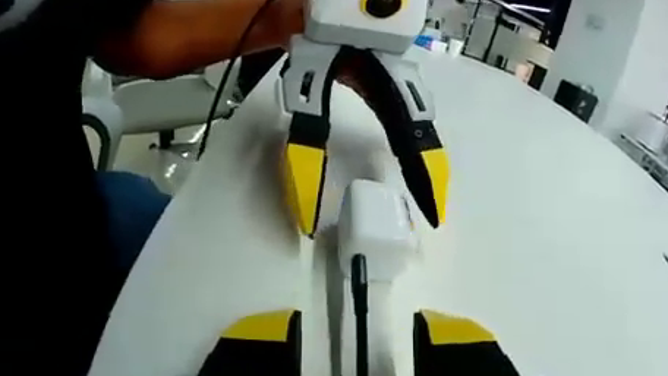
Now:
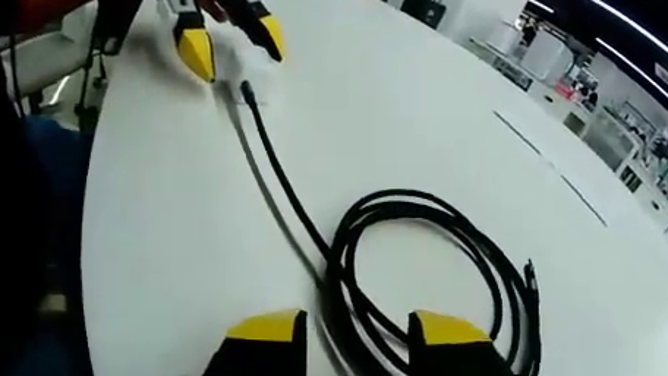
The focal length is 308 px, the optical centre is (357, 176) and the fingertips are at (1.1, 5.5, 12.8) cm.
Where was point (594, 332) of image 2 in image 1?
out of view
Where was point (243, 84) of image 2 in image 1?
[356, 257]
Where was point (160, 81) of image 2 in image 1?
[253, 201]
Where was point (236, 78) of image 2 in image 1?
[347, 243]
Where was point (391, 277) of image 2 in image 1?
out of view
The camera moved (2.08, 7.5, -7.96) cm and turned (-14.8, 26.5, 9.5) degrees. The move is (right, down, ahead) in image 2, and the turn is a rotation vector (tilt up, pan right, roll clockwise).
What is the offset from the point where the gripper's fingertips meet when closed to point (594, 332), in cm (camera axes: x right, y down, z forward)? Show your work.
Same point in image 1: out of view, so can't triangulate
Depth by eye ≈ 18.2 cm
Right of the camera ≈ 20.6 cm
Down from the camera ≈ 13.7 cm
Offset = (right, down, depth) - fingertips = (20.6, 13.7, 18.2) - (1.1, 5.5, 12.8) = (19.5, 8.2, 5.4) cm
Between the fingers? no
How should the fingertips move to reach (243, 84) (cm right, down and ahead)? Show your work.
Same point in image 1: (356, 257)
Lens distortion: too large to triangulate
Depth by eye ≈ 22.4 cm
Right of the camera ≈ -8.9 cm
Down from the camera ≈ -7.3 cm
Offset = (right, down, depth) - fingertips = (-8.9, -7.3, 22.4) - (1.1, 5.5, 12.8) = (-10.0, -12.8, 9.6) cm
Between the fingers? no
